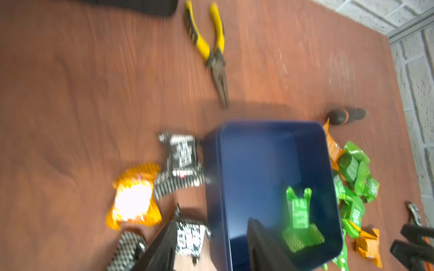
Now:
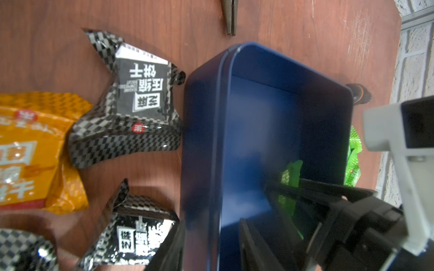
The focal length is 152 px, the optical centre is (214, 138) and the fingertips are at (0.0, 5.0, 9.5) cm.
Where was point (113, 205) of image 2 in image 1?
[173, 219]
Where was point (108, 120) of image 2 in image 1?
[168, 173]
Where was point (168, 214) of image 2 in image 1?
[202, 223]
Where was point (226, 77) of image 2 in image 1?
[219, 144]
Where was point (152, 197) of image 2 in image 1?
[191, 213]
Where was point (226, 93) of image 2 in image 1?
[220, 154]
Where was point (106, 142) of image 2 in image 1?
[168, 185]
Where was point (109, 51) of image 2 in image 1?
[167, 141]
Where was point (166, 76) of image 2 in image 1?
[193, 146]
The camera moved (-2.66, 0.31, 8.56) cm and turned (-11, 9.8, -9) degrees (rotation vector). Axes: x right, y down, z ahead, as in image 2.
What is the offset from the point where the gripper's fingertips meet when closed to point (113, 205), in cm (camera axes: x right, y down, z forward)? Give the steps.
In image 1: (173, 219)
Lens distortion: small, but non-square pixels can throw off triangulation
Estimated depth ~ 9.9 cm
Right of the camera ~ -6.6 cm
Down from the camera ~ 4.1 cm
From the fingertips = (right, down, depth) - fingertips = (-6.6, 4.1, 9.9) - (0.0, 5.0, 9.5) = (-6.6, -0.9, 0.4) cm
If I closed now, would that point be between the fingertips? no
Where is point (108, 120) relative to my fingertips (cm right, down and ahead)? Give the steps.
In image 1: (168, 173)
Lens distortion: small
Without the rotation = (168, 173) rotated by (11, -9.8, 9) degrees = (136, 135)
Parallax in x = 136 - 108 = 28 px
Pixels from centre = 136 - 214 = -78 px
Depth = (focal length * move right - pixels from centre * move ahead) / parallax = (152 * (-2.66) - (-78) * 8.56) / 28 = (-404.32 - (-667.68)) / 28 = 263.36 / 28 = 9.4 cm
Right of the camera = (x - centre x) * depth / focal length = (108 - 214) * 9.4 / 152 = -6.6 cm
Down from the camera = (y - centre y) * depth / focal length = (120 - 138) * 9.4 / 152 = -1.1 cm
From the fingertips = (right, down, depth) - fingertips = (-6.6, -1.1, 9.4) - (0.0, 5.0, 9.5) = (-6.6, -6.1, -0.1) cm
If I closed now, would that point be between the fingertips? no
